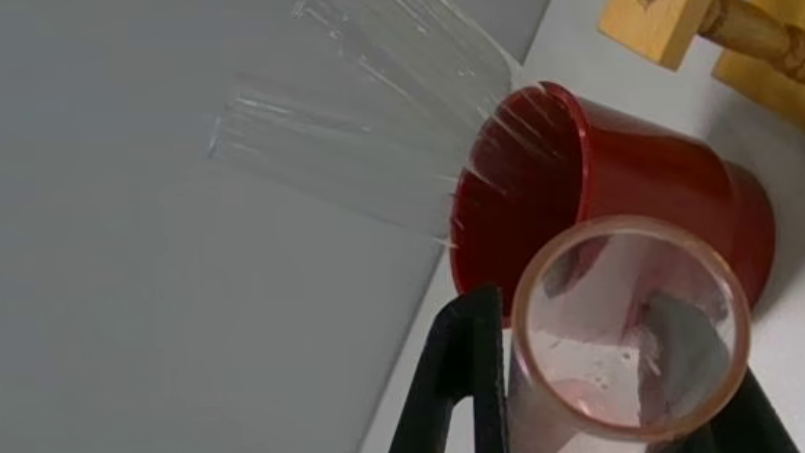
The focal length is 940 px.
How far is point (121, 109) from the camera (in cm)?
43.0
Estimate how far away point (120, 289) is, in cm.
48.1
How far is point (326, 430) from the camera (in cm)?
58.8
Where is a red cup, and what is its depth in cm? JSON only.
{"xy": [607, 165], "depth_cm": 28.3}
